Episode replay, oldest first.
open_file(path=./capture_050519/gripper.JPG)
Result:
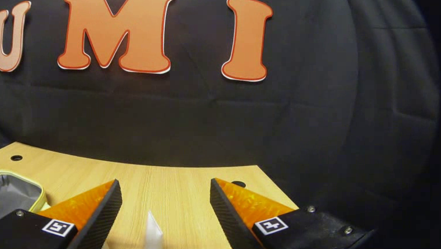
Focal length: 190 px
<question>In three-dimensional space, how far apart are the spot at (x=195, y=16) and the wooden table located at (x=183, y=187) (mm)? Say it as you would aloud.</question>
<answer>five hundred eighty-five millimetres</answer>
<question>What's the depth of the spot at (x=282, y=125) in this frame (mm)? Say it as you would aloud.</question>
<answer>six hundred eighty-seven millimetres</answer>
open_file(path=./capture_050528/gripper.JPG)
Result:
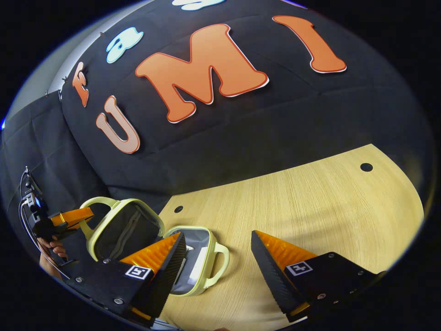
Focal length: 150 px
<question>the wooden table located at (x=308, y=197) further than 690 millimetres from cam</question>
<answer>no</answer>
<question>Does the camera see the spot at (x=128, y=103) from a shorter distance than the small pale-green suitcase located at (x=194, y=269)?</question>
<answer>no</answer>
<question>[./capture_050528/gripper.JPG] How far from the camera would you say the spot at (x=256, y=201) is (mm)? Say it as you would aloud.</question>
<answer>five hundred two millimetres</answer>
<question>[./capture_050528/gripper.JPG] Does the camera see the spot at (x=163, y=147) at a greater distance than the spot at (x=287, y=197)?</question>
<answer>yes</answer>
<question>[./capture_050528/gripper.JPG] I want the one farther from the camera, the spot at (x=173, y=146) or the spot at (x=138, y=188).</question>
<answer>the spot at (x=138, y=188)</answer>
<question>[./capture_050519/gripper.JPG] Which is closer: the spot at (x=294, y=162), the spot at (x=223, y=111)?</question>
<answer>the spot at (x=223, y=111)</answer>
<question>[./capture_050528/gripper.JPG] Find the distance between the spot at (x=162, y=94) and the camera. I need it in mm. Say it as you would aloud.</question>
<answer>four hundred seventeen millimetres</answer>
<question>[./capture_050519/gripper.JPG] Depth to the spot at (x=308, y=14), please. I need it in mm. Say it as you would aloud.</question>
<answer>five hundred sixty millimetres</answer>
